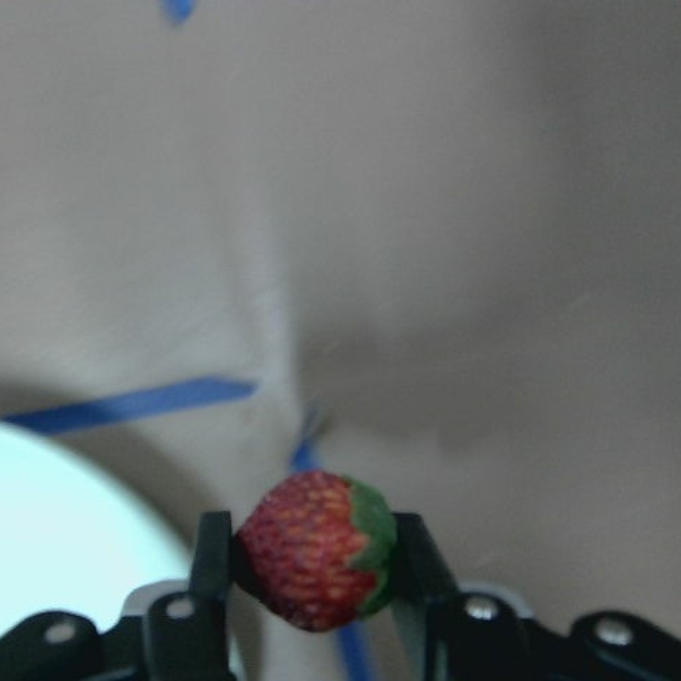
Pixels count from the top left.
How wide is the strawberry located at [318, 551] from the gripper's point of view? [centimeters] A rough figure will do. It's about 3 cm across.
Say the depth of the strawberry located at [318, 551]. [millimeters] About 132 mm.
